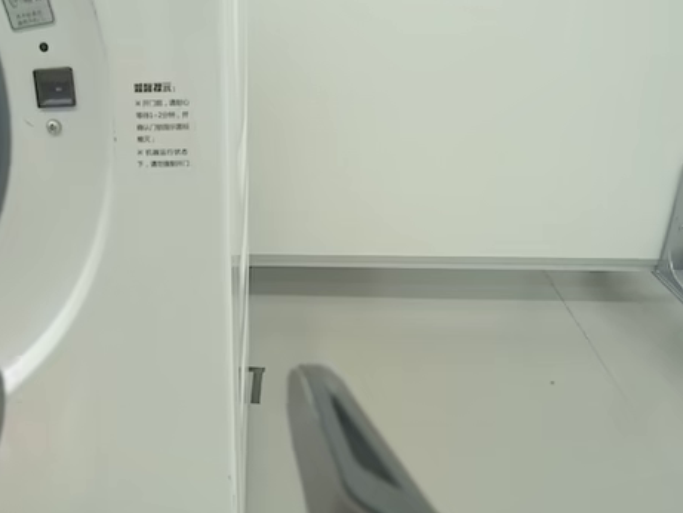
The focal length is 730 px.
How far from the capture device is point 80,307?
0.40 m

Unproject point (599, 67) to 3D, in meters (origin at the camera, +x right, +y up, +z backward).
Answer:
(0.286, 0.217, -0.986)

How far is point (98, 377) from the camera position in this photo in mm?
426

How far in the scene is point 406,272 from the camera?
47.78 inches

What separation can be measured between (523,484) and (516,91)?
1.535 ft

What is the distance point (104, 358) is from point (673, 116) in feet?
2.70

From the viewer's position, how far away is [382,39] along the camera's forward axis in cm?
94.8

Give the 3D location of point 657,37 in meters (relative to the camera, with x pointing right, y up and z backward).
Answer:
(0.340, 0.243, -0.972)

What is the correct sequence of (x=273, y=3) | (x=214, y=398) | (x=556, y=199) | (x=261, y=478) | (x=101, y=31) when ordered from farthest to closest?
(x=556, y=199)
(x=273, y=3)
(x=261, y=478)
(x=214, y=398)
(x=101, y=31)

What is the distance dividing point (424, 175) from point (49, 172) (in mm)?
708

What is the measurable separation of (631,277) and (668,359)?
220 mm

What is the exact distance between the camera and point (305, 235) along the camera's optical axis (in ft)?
3.52

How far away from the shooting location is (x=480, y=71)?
0.98 meters

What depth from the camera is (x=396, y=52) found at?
95.7cm

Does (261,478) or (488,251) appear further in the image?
(488,251)

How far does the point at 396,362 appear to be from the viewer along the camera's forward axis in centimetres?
97.8

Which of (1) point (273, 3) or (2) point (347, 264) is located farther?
(2) point (347, 264)

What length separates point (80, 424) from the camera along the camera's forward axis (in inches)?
17.41

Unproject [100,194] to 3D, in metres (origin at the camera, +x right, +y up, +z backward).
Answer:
(-0.131, 0.036, -0.391)

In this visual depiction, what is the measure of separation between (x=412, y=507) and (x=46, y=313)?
387mm

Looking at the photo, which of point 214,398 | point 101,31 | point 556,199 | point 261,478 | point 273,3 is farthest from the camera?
point 556,199

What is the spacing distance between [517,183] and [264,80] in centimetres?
35.2

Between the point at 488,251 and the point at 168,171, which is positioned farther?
the point at 488,251
